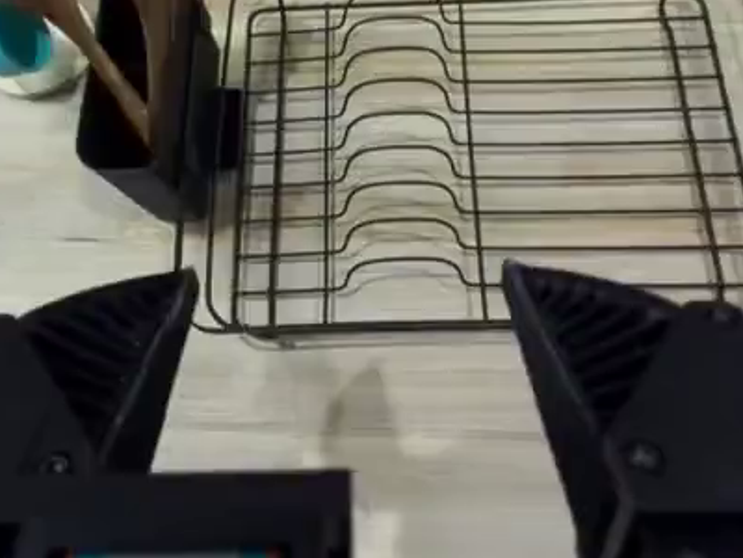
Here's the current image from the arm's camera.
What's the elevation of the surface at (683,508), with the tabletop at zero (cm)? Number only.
37.9
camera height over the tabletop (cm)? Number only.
47.1
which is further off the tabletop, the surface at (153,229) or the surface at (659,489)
surface at (659,489)
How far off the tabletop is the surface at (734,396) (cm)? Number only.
36.7
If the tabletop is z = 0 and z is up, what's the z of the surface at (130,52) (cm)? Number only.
8.8
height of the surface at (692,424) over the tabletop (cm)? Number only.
37.0
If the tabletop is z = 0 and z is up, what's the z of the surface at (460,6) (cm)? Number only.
0.0
